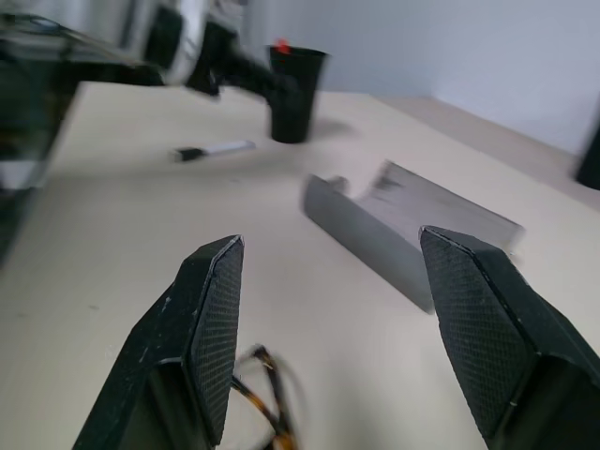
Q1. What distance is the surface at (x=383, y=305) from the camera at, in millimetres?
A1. 256 millimetres

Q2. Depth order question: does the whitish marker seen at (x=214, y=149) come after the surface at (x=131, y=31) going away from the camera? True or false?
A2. true

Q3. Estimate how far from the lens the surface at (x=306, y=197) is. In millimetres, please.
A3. 335 millimetres

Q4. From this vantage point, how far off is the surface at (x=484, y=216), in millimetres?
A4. 311 millimetres

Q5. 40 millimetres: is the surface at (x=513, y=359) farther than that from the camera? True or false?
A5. true

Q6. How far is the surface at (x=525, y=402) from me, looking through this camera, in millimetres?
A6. 60 millimetres

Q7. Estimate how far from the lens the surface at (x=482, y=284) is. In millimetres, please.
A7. 70 millimetres

